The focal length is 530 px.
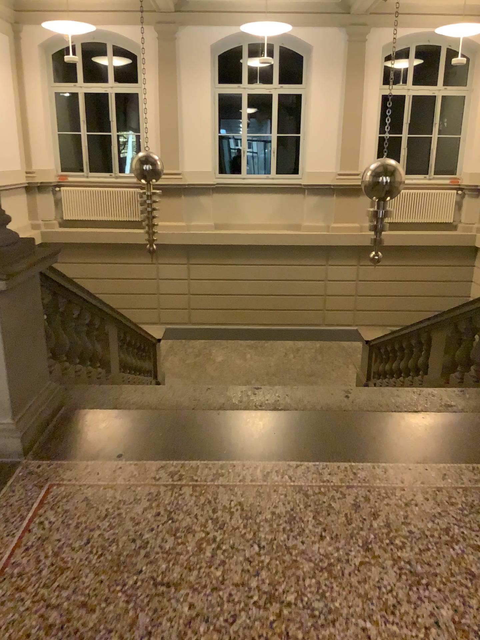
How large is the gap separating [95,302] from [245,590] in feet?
9.54

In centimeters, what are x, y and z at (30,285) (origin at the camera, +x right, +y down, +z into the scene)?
(-100, -13, 255)

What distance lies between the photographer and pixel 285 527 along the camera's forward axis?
205cm

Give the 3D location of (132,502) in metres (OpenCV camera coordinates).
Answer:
(-0.44, 0.78, 2.18)

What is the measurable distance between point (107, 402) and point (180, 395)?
0.43 m

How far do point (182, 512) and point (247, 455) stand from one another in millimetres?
550

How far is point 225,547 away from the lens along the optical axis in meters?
1.93

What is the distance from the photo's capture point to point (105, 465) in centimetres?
244

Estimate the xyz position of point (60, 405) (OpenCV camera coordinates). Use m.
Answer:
(-1.01, 0.52, 2.99)

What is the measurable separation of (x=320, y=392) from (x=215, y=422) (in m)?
0.76

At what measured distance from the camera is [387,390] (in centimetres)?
329

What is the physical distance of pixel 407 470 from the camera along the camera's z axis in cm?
244

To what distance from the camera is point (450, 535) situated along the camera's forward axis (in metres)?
2.02

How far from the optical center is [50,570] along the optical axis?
1819 mm

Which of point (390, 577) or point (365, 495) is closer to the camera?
point (390, 577)

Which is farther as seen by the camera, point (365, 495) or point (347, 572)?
point (365, 495)

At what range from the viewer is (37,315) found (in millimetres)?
2645

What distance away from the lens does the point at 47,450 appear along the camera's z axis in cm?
256

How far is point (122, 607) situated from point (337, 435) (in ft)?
4.64

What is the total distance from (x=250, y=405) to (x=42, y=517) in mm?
1286
